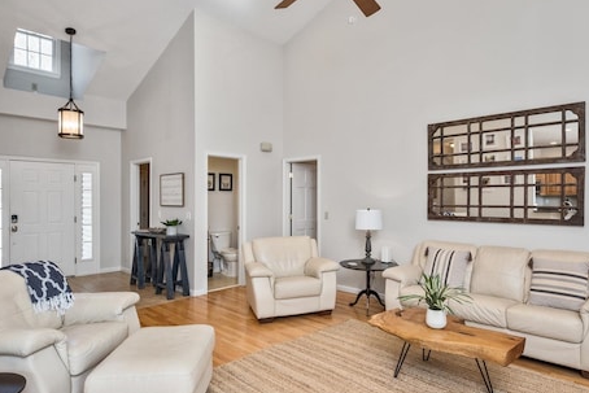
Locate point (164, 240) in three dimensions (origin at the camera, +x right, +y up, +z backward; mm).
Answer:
(-1767, -609, -5353)

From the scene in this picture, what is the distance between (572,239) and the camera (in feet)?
11.1

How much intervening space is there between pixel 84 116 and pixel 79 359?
17.0ft

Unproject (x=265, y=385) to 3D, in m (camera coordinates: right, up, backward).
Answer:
(-0.20, -1.35, -2.70)

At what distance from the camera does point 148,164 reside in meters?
6.71

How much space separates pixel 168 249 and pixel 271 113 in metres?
2.64

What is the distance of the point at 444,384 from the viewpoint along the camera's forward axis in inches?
103

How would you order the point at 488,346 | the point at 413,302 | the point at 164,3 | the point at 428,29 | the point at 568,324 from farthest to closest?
1. the point at 164,3
2. the point at 428,29
3. the point at 413,302
4. the point at 568,324
5. the point at 488,346

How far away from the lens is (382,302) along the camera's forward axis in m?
4.67

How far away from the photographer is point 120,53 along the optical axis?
19.6ft

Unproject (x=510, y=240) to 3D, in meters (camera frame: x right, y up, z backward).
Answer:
(2.27, -0.46, -3.79)

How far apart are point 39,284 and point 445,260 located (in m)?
3.56

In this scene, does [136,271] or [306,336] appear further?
[136,271]

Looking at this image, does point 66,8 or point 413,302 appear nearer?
point 413,302

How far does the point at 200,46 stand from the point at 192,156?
5.02ft

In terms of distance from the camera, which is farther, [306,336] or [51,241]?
[51,241]

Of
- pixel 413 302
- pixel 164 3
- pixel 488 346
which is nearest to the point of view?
pixel 488 346

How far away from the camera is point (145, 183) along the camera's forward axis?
708 centimetres

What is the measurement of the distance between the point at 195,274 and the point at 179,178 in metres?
1.38

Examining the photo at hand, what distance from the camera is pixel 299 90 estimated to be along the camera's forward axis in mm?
6096

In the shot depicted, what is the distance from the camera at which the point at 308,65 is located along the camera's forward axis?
5945mm

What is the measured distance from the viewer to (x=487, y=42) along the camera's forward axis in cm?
397

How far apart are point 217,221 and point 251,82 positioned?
99.7 inches
